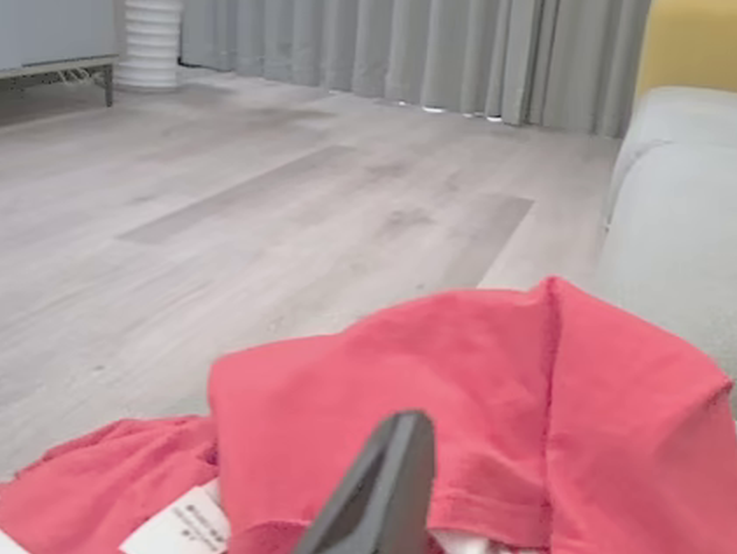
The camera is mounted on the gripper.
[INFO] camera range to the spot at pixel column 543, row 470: 33 cm
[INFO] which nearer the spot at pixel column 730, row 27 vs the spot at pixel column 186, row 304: The spot at pixel column 186, row 304
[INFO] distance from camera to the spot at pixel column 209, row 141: 283 cm
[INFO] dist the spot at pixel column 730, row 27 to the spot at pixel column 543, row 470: 274 cm
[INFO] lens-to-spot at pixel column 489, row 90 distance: 384 cm
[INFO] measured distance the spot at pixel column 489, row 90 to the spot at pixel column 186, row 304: 256 cm
